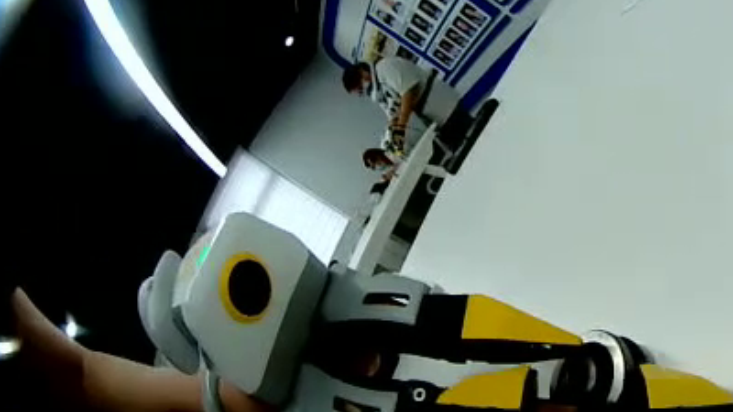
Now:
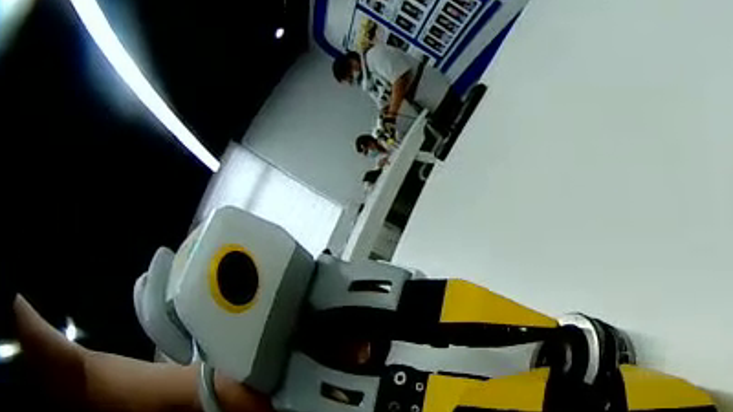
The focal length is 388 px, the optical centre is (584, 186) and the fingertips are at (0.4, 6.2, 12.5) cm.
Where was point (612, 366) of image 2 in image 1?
[635, 374]
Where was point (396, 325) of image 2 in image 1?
[414, 339]
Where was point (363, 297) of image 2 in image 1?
[379, 310]
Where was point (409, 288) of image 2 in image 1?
[428, 302]
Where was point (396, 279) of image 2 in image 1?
[414, 292]
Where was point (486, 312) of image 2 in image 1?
[509, 328]
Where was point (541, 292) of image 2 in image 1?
[561, 308]
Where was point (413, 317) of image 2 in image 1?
[432, 332]
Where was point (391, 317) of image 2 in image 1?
[408, 331]
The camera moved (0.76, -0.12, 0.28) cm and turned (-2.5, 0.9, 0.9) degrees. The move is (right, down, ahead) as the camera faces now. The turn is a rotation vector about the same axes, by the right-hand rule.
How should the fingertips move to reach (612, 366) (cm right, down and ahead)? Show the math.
In image 1: (635, 374)
Lens distortion: too large to triangulate
Depth by eye ≈ 11.7 cm
Right of the camera ≈ 0.9 cm
Down from the camera ≈ 5.9 cm
From the fingertips = (right, down, depth) - fingertips = (0.9, 5.9, 11.7) - (0.4, 6.2, 12.5) = (0.5, -0.3, -0.8) cm
Between the fingers? yes
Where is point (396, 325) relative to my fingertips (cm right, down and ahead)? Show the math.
In image 1: (414, 339)
Lens distortion: too large to triangulate
Depth by eye ≈ 14.0 cm
Right of the camera ≈ -7.8 cm
Down from the camera ≈ 5.7 cm
From the fingertips = (right, down, depth) - fingertips = (-7.8, 5.7, 14.0) - (0.4, 6.2, 12.5) = (-8.2, -0.5, 1.5) cm
Between the fingers? no
